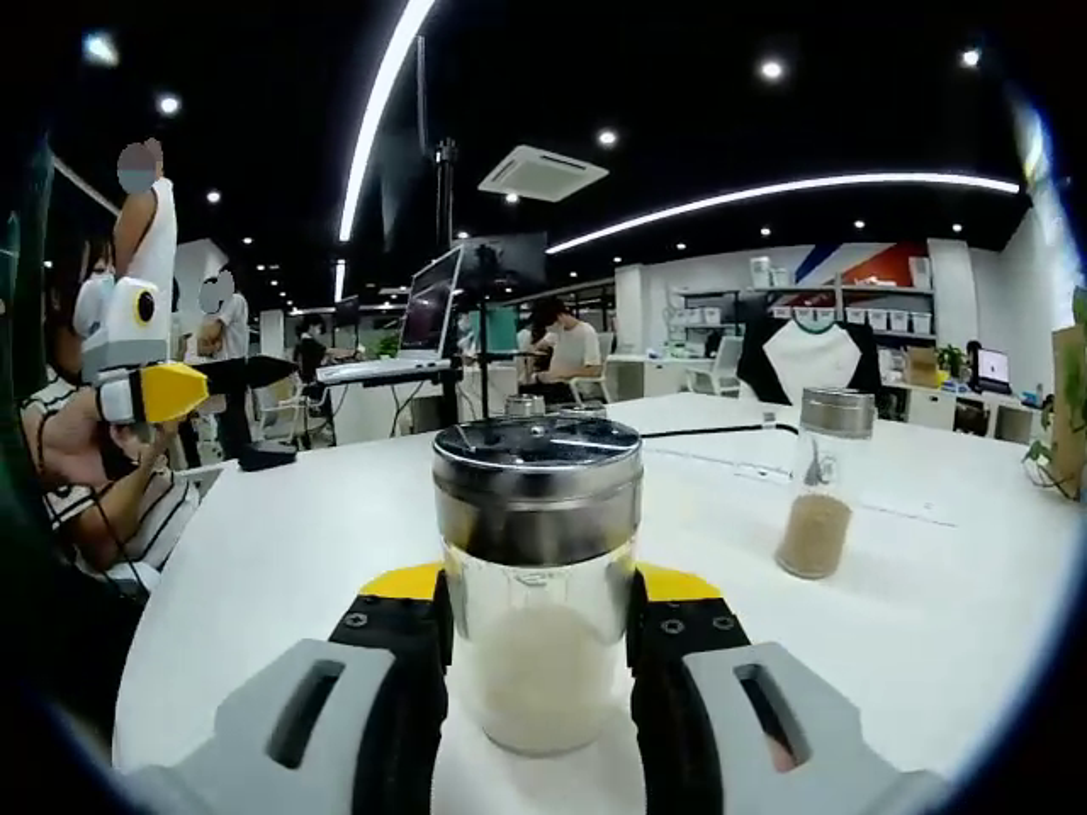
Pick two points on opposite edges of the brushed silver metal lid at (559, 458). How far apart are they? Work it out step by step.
True span ≈ 4.6 cm
Edges: (435, 458), (639, 458)
Span in pixels = 639 - 435 = 204 px
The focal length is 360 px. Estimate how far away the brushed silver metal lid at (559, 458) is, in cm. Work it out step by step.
Depth = focal length · true span / span in pixels = 360 · 4.6 / 204 = 8.1 cm
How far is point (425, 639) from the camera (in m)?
0.063
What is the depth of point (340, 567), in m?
0.206
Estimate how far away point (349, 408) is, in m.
1.739
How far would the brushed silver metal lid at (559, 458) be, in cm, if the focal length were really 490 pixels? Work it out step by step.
Depth = focal length · true span / span in pixels = 490 · 4.6 / 204 = 11.0 cm
